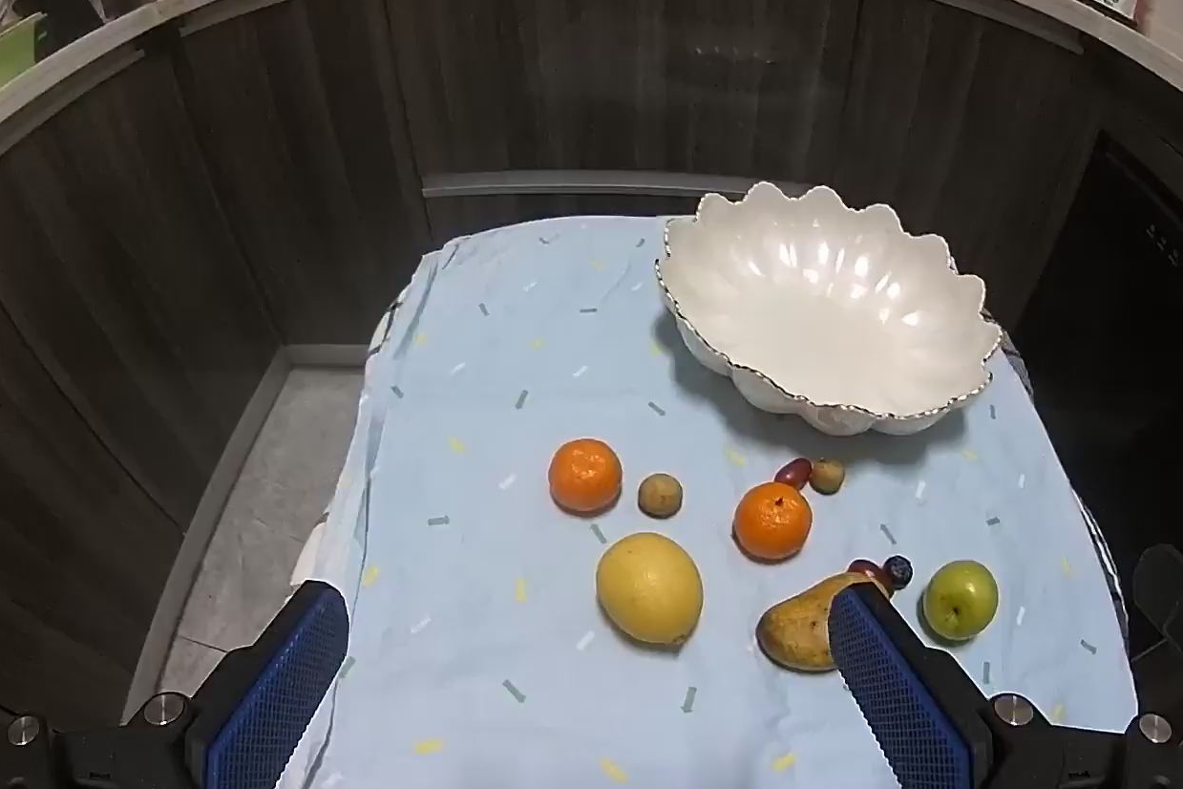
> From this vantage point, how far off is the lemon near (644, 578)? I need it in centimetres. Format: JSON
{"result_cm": 28.6}
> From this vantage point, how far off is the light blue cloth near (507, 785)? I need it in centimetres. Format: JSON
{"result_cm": 25.8}
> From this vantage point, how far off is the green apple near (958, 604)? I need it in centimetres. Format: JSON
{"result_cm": 27.5}
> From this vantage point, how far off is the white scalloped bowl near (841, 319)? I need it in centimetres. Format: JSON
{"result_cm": 47.8}
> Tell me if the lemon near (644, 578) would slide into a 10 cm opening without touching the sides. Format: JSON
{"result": true}
